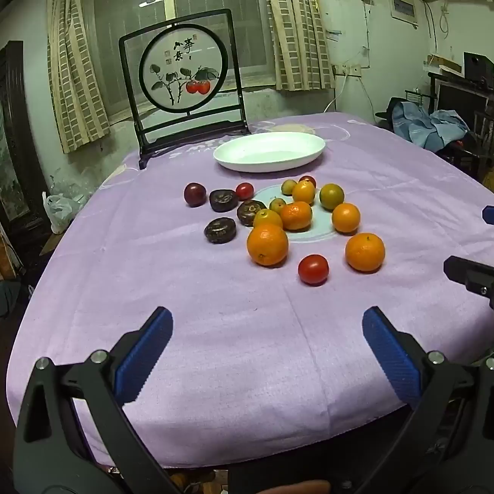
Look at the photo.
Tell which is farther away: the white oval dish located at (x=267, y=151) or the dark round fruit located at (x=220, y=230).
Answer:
the white oval dish
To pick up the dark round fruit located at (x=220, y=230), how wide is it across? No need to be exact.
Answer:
4 cm
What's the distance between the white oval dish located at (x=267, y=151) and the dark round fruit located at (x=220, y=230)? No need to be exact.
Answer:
33 cm
